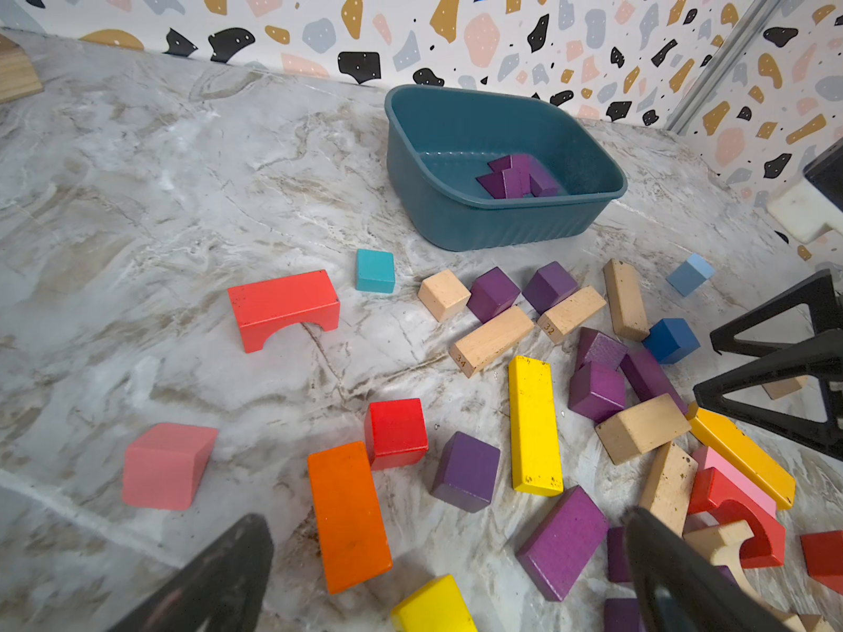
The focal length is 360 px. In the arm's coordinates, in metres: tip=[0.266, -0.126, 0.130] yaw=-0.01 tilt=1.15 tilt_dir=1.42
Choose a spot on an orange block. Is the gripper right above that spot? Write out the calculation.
Orange block: at (346, 507)
Where the gripper would land: (392, 562)
Offset right in the image ≈ -0.023 m
Offset up in the image ≈ 0.021 m
Image right, in the arm's axes = (cos(yaw), sin(yaw)) = (cos(-0.01), sin(-0.01)) = (1.000, -0.010)
Image up, in the arm's axes = (-sin(yaw), cos(yaw)) = (0.010, 1.000)
Move = offset right × image right + offset up × image up = -0.023 × (1.000, -0.010) + 0.021 × (0.010, 1.000) = (-0.023, 0.021) m
Goal = tip + move = (0.266, -0.126) + (-0.023, 0.021) = (0.243, -0.105) m
Length of the move = √((-0.023)² + 0.021²) = 0.031 m
Lined up (within 0.02 m)? 0.031 ≥ 0.02, so no
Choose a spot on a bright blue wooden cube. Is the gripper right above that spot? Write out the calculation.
Bright blue wooden cube: at (670, 343)
Where the gripper would land: (392, 562)
Offset right in the image ≈ 0.230 m
Offset up in the image ≈ 0.159 m
Image right, in the arm's axes = (cos(yaw), sin(yaw)) = (cos(-0.01), sin(-0.01)) = (1.000, -0.010)
Image up, in the arm's axes = (-sin(yaw), cos(yaw)) = (0.010, 1.000)
Move = offset right × image right + offset up × image up = 0.230 × (1.000, -0.010) + 0.159 × (0.010, 1.000) = (0.232, 0.157) m
Goal = tip + move = (0.266, -0.126) + (0.232, 0.157) = (0.498, 0.031) m
Length of the move = √(0.232² + 0.157²) = 0.280 m
Lined up (within 0.02 m)? 0.280 ≥ 0.02, so no
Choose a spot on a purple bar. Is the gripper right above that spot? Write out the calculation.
Purple bar: at (554, 556)
Where the gripper would land: (392, 562)
Offset right in the image ≈ 0.093 m
Offset up in the image ≈ 0.007 m
Image right, in the arm's axes = (cos(yaw), sin(yaw)) = (cos(-0.01), sin(-0.01)) = (1.000, -0.010)
Image up, in the arm's axes = (-sin(yaw), cos(yaw)) = (0.010, 1.000)
Move = offset right × image right + offset up × image up = 0.093 × (1.000, -0.010) + 0.007 × (0.010, 1.000) = (0.093, 0.006) m
Goal = tip + move = (0.266, -0.126) + (0.093, 0.006) = (0.359, -0.120) m
Length of the move = √(0.093² + 0.006²) = 0.093 m
Lined up (within 0.02 m)? 0.093 ≥ 0.02, so no
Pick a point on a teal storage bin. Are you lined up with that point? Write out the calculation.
Teal storage bin: at (456, 130)
Where the gripper would land: (392, 562)
Offset right in the image ≈ 0.031 m
Offset up in the image ≈ 0.381 m
Image right, in the arm's axes = (cos(yaw), sin(yaw)) = (cos(-0.01), sin(-0.01)) = (1.000, -0.010)
Image up, in the arm's axes = (-sin(yaw), cos(yaw)) = (0.010, 1.000)
Move = offset right × image right + offset up × image up = 0.031 × (1.000, -0.010) + 0.381 × (0.010, 1.000) = (0.035, 0.381) m
Goal = tip + move = (0.266, -0.126) + (0.035, 0.381) = (0.301, 0.255) m
Length of the move = √(0.035² + 0.381²) = 0.383 m
Lined up (within 0.02 m)? 0.383 ≥ 0.02, so no
